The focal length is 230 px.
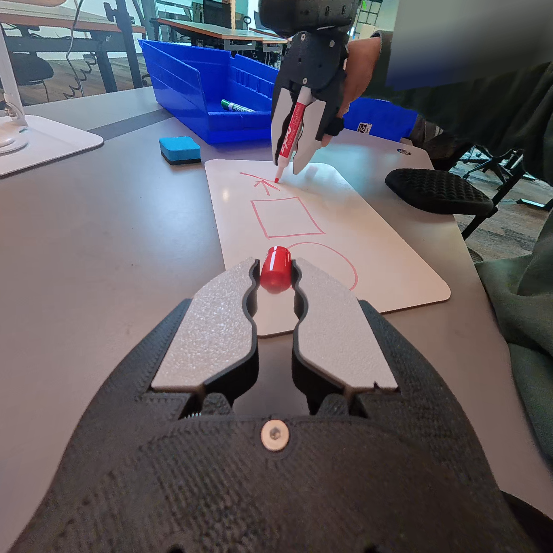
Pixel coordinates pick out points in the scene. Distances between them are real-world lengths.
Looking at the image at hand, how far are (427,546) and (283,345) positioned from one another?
14.3 centimetres

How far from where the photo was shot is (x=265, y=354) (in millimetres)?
172

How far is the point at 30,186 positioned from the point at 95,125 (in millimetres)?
218

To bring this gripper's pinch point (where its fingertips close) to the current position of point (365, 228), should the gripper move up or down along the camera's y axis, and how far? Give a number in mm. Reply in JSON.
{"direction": "up", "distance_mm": 55}

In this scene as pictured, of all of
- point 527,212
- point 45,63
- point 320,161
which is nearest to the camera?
point 320,161

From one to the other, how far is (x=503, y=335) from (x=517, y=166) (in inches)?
35.99

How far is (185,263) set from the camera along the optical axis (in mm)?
220

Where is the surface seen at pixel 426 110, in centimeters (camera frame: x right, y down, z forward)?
(21.4, -23.6, 32.9)

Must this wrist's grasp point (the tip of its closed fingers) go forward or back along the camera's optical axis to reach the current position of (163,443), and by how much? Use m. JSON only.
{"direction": "back", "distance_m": 0.096}

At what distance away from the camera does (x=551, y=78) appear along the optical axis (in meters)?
0.264

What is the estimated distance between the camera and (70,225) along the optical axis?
0.757 ft

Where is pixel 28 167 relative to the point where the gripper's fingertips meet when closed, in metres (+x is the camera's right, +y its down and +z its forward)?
(-0.306, -0.126, 0.142)

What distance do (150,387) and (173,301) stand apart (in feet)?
0.450

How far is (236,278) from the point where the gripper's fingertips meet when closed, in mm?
42

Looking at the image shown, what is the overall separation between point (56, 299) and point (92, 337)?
0.048 metres

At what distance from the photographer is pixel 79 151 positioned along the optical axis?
332mm

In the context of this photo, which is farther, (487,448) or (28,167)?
(28,167)

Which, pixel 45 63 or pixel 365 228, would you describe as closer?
pixel 365 228

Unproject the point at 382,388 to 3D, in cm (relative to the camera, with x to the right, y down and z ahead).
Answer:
(2.9, 3.1, 6.3)

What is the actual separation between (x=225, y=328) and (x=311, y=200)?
292 mm

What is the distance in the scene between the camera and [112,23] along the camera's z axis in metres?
1.459

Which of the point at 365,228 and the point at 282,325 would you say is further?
the point at 365,228

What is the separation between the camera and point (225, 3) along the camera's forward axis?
3.687 meters

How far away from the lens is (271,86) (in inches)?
19.83

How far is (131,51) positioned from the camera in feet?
2.117

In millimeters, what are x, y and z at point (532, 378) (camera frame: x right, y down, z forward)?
(195, 78, 177)

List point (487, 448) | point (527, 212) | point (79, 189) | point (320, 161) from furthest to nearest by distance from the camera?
point (527, 212) > point (320, 161) > point (79, 189) > point (487, 448)
